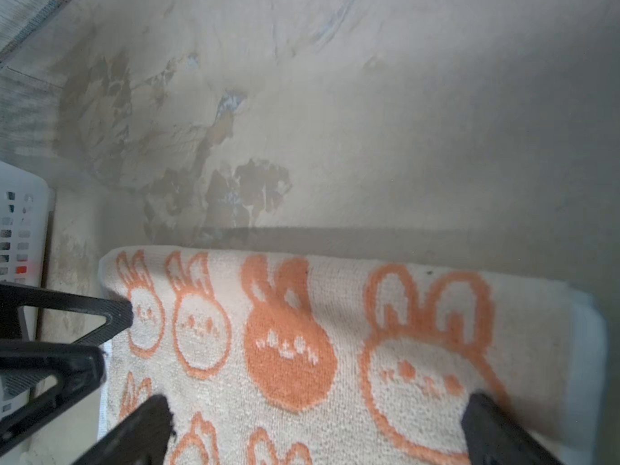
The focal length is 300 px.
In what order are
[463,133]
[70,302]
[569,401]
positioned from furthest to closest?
[70,302], [463,133], [569,401]

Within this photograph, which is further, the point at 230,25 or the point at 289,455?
the point at 230,25

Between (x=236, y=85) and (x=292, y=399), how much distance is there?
0.15m

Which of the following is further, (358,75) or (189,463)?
(189,463)

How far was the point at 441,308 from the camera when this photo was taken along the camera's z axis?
98 mm

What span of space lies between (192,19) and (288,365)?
0.657ft

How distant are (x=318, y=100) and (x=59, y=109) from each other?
1.035 ft

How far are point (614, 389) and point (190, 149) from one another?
20.9cm

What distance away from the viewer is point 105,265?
0.725 ft

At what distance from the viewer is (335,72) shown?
5.28 inches

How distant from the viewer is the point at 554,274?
87 mm

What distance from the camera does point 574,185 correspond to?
86 mm

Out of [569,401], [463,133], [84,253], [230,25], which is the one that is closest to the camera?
[569,401]

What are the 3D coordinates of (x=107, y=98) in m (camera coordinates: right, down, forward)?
(-0.165, -0.102, 0.257)

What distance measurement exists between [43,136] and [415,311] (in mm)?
419

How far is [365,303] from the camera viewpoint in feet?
0.37

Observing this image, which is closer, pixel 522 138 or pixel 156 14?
pixel 522 138

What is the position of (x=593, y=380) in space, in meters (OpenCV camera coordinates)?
(0.076, 0.037, 0.079)

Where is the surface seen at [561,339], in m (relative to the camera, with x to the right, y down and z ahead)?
(0.069, 0.028, 0.081)

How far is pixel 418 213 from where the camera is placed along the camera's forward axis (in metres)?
0.11

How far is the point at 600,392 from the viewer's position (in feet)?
0.26

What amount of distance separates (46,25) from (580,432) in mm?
528

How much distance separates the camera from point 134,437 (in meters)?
0.08
